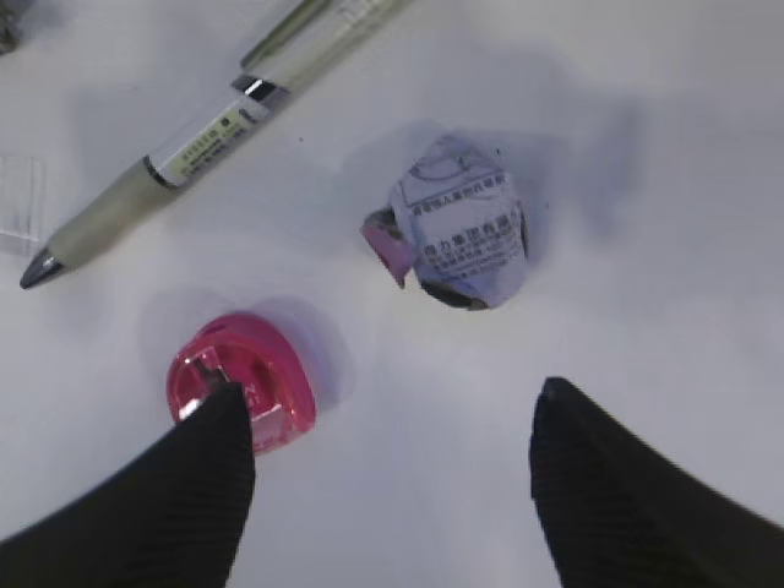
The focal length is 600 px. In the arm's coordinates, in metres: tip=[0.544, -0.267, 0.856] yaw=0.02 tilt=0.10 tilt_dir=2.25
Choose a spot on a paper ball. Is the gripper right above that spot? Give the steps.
Paper ball: pixel (463, 240)
Going straight down, the gripper lands at: (397, 288)
Error right in the image ≈ 0.017 m
Error up in the image ≈ 0.021 m
Image right, in the arm's axes = (cos(yaw), sin(yaw)) = (cos(0.02), sin(0.02)) = (1.000, 0.020)
Image up, in the arm's axes = (-sin(yaw), cos(yaw)) = (-0.020, 1.000)
Move = error right × image right + error up × image up = 0.017 × (1.000, 0.020) + 0.021 × (-0.020, 1.000) = (0.017, 0.021) m
New position = tip + move = (0.544, -0.267) + (0.017, 0.021) = (0.561, -0.246) m
Distance to move = √(0.017² + 0.021²) = 0.027 m
Lined up (within 0.02 m)? 0.027 ≥ 0.02, so no
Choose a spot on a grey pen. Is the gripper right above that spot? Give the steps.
Grey pen: pixel (185, 161)
Going straight down, the gripper lands at: (397, 288)
Error right in the image ≈ -0.056 m
Error up in the image ≈ 0.038 m
Image right, in the arm's axes = (cos(yaw), sin(yaw)) = (cos(0.02), sin(0.02)) = (1.000, 0.020)
Image up, in the arm's axes = (-sin(yaw), cos(yaw)) = (-0.020, 1.000)
Move = error right × image right + error up × image up = -0.056 × (1.000, 0.020) + 0.038 × (-0.020, 1.000) = (-0.057, 0.037) m
New position = tip + move = (0.544, -0.267) + (-0.057, 0.037) = (0.487, -0.230) m
Distance to move = √((-0.057)² + 0.037²) = 0.068 m
Lined up (within 0.02 m)? 0.068 ≥ 0.02, so no
